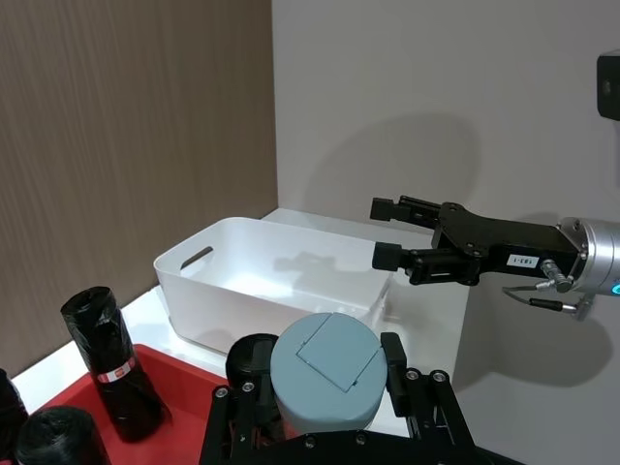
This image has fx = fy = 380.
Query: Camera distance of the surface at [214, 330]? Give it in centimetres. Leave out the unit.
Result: 49.4
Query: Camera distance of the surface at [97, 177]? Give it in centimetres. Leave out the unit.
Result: 52.2
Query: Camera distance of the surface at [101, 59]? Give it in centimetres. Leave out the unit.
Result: 49.5
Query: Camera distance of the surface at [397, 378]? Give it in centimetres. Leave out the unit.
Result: 15.8
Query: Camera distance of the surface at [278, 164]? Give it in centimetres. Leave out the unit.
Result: 93.8
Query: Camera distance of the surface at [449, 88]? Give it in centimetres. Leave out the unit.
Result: 71.3
